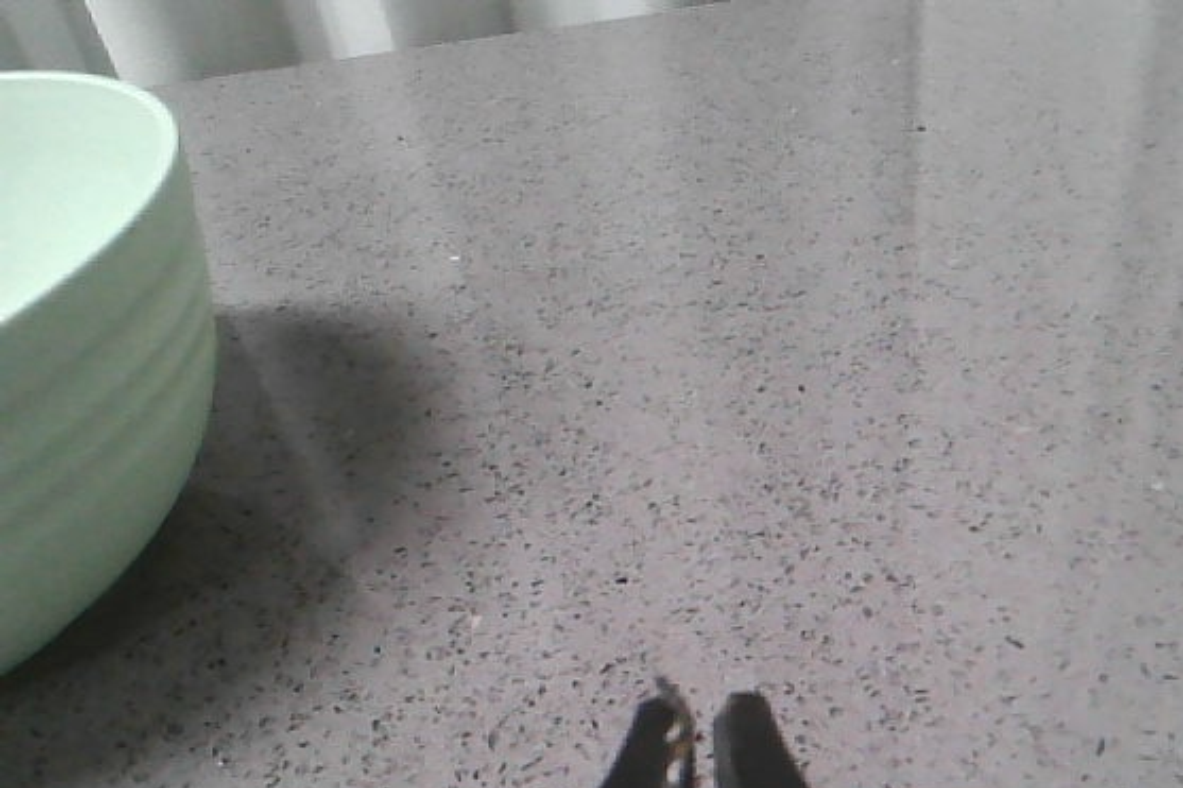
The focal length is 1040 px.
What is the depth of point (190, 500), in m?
0.292
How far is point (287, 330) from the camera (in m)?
0.359
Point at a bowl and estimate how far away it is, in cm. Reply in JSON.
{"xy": [83, 340], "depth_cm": 19.2}
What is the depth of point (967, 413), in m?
0.284
